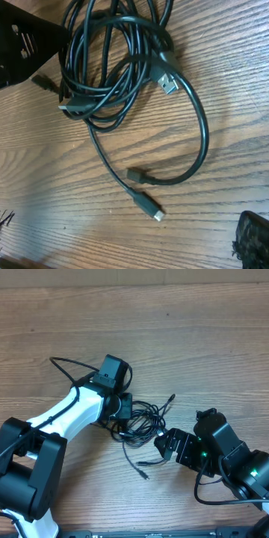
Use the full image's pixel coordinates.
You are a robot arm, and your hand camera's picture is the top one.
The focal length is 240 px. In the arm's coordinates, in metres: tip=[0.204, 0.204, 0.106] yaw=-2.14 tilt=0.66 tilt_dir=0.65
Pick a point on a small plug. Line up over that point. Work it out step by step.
Small plug: pixel (137, 175)
Where the gripper would land: (203, 157)
Gap right in the picture: about -0.063 m
Gap up in the picture: about -0.033 m
Picture right, in the arm's axes = (cos(yaw), sin(yaw)) = (cos(-2.14), sin(-2.14)) = (-0.539, -0.842)
Picture up, in the arm's axes = (-sin(yaw), cos(yaw)) = (0.842, -0.539)
Move = gap right * picture right + gap up * picture up = -0.063 * (-0.539, -0.842) + (-0.033) * (0.842, -0.539) = (0.006, 0.071) m
Goal = tip + move = (0.204, 0.204) + (0.006, 0.071) = (0.210, 0.275) m
Distance to move = sqrt(0.006^2 + 0.071^2) = 0.071 m
Already lined up (within 0.02 m)? 0.071 >= 0.02, so no
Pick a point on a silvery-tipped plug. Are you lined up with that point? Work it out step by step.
Silvery-tipped plug: pixel (167, 82)
Where the gripper would land: (203, 157)
Gap right in the picture: about -0.035 m
Gap up in the picture: about 0.053 m
Picture right, in the arm's axes = (cos(yaw), sin(yaw)) = (cos(-2.14), sin(-2.14)) = (-0.539, -0.842)
Picture up, in the arm's axes = (-sin(yaw), cos(yaw)) = (0.842, -0.539)
Move = gap right * picture right + gap up * picture up = -0.035 * (-0.539, -0.842) + 0.053 * (0.842, -0.539) = (0.063, 0.001) m
Goal = tip + move = (0.204, 0.204) + (0.063, 0.001) = (0.267, 0.205) m
Distance to move = sqrt(0.063^2 + 0.001^2) = 0.063 m
Lined up (within 0.02 m)? 0.063 >= 0.02, so no
